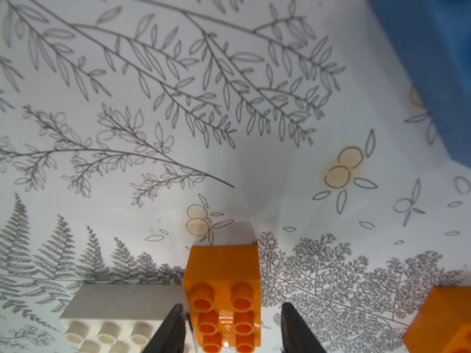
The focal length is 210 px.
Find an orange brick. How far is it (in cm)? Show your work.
Pixel: (223, 297)
Edges: (220, 246), (224, 347)
Apparent size = √((224 − 220)² + (347 − 246)²) = 101 px
Real size ≈ 4.6 cm
Distance from the camera = focal length × real size / apparent size = 210 × 4.6 / 101 = 9.6 cm
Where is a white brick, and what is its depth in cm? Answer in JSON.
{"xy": [122, 314], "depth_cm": 10.3}
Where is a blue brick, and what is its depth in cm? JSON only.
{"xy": [467, 83], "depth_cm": 5.1}
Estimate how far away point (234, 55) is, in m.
0.064
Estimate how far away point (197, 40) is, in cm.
6.3
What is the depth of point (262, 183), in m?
0.085
